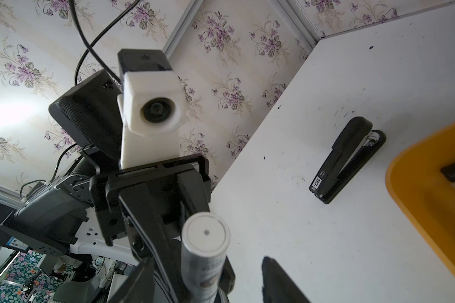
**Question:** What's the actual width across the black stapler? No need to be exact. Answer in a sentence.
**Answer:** Width-wise, the black stapler comes in at 6 cm.

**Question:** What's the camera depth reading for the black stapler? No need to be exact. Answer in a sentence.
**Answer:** The z-distance from the camera to the black stapler is 32 cm.

